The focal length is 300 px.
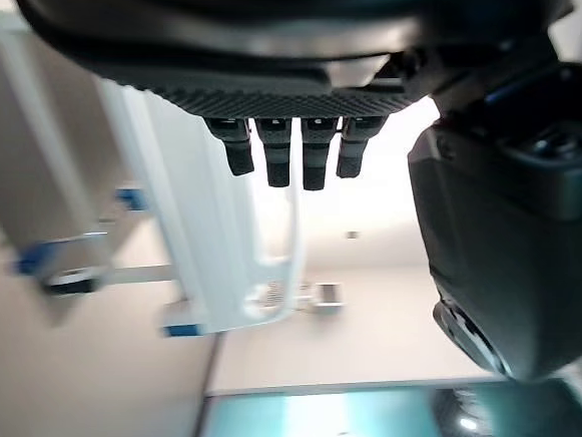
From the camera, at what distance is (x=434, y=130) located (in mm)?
57

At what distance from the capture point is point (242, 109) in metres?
0.078

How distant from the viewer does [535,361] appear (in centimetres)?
5.9

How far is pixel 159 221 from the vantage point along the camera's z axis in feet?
1.832

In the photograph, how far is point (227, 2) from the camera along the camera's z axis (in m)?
0.043

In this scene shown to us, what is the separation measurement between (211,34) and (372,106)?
36mm

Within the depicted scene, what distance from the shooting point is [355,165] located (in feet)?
0.450

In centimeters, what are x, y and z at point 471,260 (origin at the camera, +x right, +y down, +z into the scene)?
(3.7, 0.9, 6.1)

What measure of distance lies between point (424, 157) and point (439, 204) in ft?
0.034

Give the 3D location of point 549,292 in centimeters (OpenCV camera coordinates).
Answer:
(4.4, 1.3, 5.0)

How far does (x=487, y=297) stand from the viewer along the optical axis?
0.061 meters

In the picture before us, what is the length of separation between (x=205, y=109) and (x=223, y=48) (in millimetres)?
30

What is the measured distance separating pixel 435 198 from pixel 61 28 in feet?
0.236

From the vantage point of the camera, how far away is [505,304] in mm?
58

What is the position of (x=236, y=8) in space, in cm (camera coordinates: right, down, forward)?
(-0.7, -2.9, 4.4)

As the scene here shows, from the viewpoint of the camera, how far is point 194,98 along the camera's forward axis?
6.9 centimetres

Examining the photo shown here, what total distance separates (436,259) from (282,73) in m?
0.054

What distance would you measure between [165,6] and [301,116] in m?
0.042
